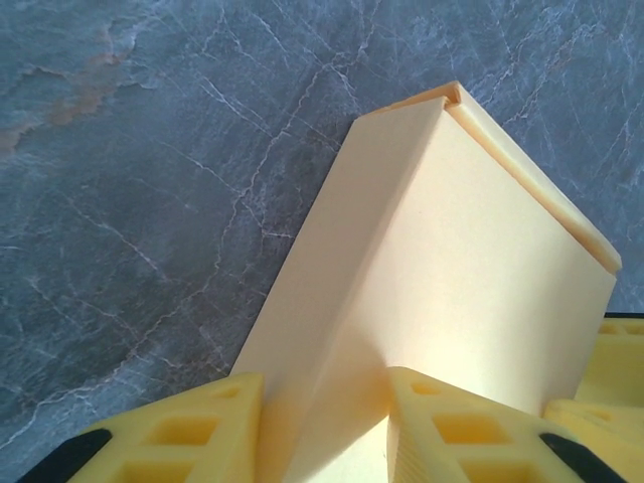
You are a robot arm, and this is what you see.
How much left-right adjustment before the fingers are lined up with the light orange-tan paper box near x=441, y=261?
(A) right: 28 mm
(B) left: 28 mm
(A)
Give me the depth of the light orange-tan paper box near x=441, y=261.
(A) 22 mm
(B) 95 mm
(C) 46 mm
(B)
